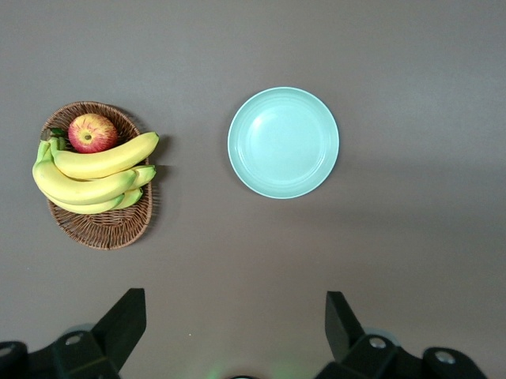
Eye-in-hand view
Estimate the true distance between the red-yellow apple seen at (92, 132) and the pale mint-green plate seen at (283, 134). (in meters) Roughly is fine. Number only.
0.33
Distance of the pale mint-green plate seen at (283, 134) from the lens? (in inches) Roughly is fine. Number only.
22
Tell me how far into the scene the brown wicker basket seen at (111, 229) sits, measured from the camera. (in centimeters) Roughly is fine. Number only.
61
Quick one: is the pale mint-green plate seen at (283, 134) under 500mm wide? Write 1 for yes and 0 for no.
1
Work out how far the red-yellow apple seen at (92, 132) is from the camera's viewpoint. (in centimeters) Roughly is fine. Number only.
51
